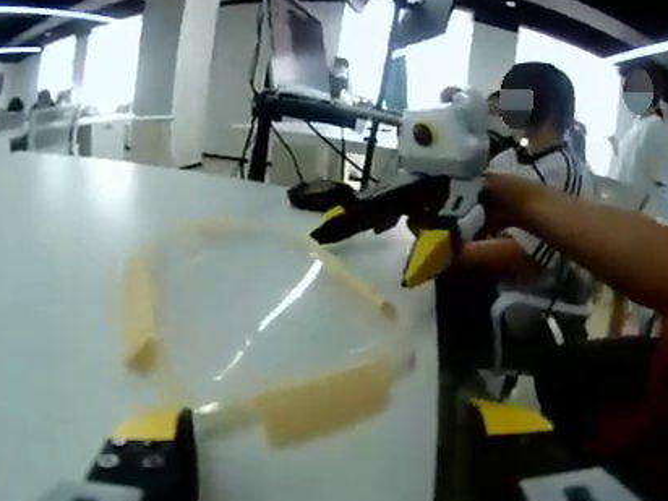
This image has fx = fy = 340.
Checking point (166, 17) against point (362, 474), the farther from the camera turns out to be point (166, 17).
Going straight from point (86, 201) to point (253, 479) covers 432 millimetres.
Point (179, 122) has a depth from the camera of 3677 millimetres.
